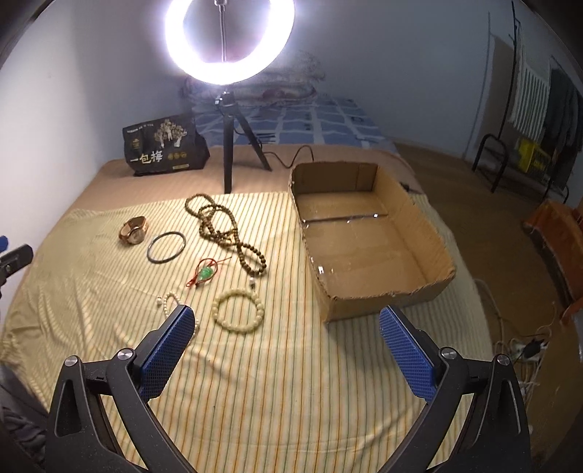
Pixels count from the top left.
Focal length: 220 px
The z-distance from the camera to the surface at (x=452, y=181) is 115.5 cm.
The range from the camera to the surface at (x=308, y=328) is 23.7 cm.
The picture puts the surface at (x=297, y=277) at a depth of 28.5 cm.
The distance between the lens and the surface at (x=342, y=249) is 31.0 cm.
